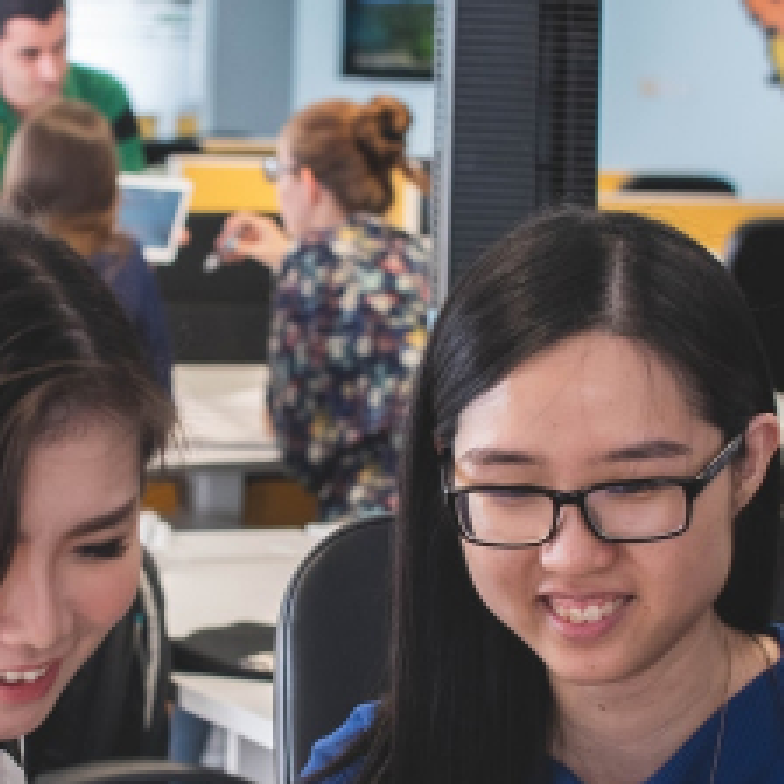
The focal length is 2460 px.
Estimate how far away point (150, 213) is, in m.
4.57
